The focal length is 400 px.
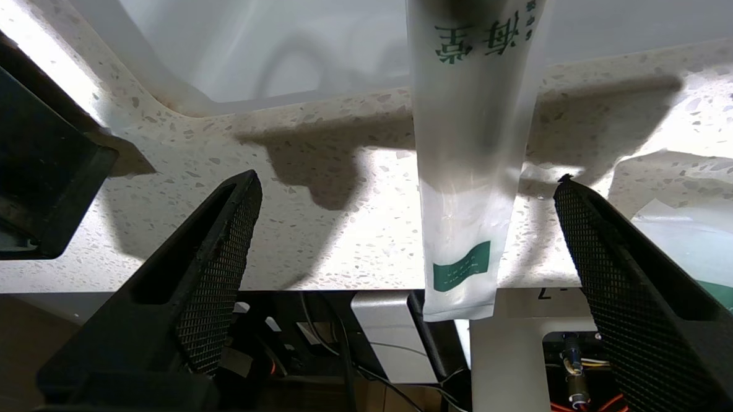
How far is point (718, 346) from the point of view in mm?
66

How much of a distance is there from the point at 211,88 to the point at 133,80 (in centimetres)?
3.7

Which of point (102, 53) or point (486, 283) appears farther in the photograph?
point (486, 283)

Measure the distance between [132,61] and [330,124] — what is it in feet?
0.269

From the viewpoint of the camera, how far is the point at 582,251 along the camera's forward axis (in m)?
0.104

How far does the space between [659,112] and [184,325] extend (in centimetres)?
13.7

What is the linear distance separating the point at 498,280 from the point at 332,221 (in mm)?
96

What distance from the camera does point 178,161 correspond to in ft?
0.553

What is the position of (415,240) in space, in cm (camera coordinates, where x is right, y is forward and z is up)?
(2.3, 19.3, -1.7)

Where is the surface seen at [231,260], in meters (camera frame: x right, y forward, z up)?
(-0.033, 0.099, -0.013)

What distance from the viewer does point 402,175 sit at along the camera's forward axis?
0.512ft

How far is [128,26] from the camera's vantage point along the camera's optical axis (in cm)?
15.7

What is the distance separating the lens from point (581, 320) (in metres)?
0.266

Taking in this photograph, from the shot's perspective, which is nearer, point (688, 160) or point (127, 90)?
point (688, 160)

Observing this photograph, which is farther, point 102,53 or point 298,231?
point 298,231

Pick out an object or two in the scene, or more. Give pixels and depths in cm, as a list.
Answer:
- long packet [468, 187]: 13.3 cm

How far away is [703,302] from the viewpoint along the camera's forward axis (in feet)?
0.247

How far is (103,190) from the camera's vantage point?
194 mm
